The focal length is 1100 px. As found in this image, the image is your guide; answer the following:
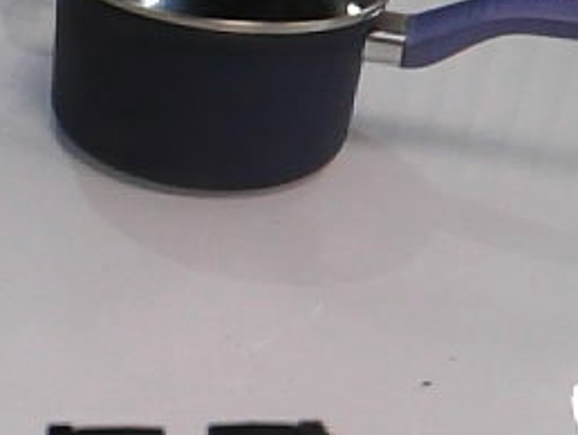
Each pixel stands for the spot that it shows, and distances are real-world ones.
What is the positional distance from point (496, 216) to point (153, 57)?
19.3 cm

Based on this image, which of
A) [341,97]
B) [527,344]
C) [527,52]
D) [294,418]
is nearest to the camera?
[294,418]

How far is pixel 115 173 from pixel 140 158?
0.019m

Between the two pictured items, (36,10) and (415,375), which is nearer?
(415,375)

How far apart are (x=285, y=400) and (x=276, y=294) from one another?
0.068 meters

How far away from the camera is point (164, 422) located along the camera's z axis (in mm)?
393

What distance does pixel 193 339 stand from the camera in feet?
1.439

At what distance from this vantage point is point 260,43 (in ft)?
1.623

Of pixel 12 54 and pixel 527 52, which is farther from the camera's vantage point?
pixel 527 52

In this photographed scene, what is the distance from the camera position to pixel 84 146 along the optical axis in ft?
1.798

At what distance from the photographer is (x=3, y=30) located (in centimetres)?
67.2

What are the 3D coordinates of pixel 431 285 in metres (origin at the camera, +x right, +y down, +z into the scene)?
(0.063, 0.030, 0.503)

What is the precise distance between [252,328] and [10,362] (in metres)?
0.100

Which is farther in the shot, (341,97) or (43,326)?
(341,97)

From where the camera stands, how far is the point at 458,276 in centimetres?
51.2

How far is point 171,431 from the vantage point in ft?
1.280

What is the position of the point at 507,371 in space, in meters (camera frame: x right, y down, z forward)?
(0.087, 0.062, 0.458)

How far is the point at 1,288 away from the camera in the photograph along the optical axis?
445 millimetres

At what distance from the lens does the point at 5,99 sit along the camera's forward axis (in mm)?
591

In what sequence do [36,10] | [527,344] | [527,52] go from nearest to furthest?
[527,344]
[36,10]
[527,52]

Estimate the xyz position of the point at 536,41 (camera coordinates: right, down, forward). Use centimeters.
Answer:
(17.1, -12.3, 79.5)

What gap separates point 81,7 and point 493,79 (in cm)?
31.2

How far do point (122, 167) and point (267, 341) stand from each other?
0.139m
